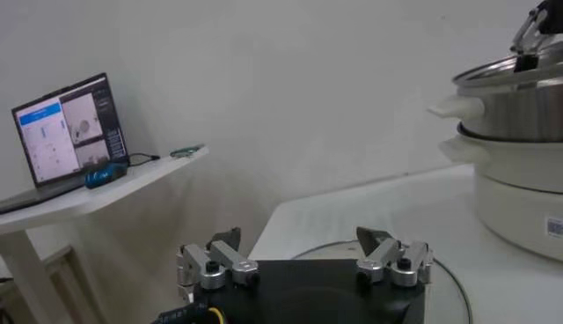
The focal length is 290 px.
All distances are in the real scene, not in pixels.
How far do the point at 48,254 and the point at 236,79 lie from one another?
988mm

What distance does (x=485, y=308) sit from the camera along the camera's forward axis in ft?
0.98

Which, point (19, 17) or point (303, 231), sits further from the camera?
point (19, 17)

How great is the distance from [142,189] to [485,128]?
0.89 metres

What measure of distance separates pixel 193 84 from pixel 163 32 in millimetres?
152

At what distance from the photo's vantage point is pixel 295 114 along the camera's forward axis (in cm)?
73.3

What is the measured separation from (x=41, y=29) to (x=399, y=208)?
107.9 cm

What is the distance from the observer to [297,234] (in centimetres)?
57.2

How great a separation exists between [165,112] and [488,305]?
0.81 meters

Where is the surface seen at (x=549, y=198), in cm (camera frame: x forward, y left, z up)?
(30.4, -28.2, -3.6)

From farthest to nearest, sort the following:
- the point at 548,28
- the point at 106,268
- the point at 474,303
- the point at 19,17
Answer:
the point at 106,268 > the point at 19,17 > the point at 548,28 > the point at 474,303

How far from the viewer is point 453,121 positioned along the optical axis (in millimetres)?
653

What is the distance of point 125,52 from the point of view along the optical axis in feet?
2.61

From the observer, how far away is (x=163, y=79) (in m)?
0.79

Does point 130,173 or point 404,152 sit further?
point 404,152

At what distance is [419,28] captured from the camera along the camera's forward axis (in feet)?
2.02

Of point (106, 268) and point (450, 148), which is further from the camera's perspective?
point (106, 268)

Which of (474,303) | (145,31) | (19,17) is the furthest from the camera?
(19,17)

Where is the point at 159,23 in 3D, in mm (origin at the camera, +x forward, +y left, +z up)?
(750, 326, 369)

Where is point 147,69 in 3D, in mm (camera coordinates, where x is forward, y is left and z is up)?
(794, 379, 264)

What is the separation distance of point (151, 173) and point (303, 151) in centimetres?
38.0

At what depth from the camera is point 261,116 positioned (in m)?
0.76

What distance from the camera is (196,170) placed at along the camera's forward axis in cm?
84.1
